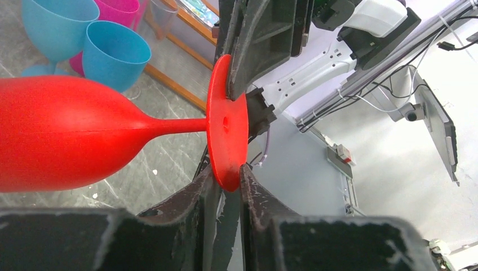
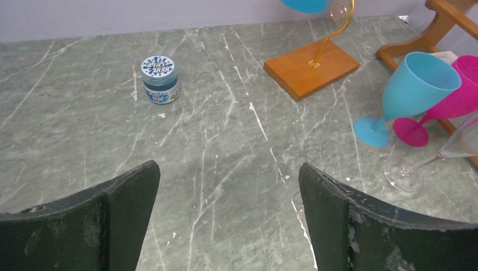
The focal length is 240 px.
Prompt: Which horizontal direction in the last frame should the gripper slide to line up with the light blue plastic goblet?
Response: right

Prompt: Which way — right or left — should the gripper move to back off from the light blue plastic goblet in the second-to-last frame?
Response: right

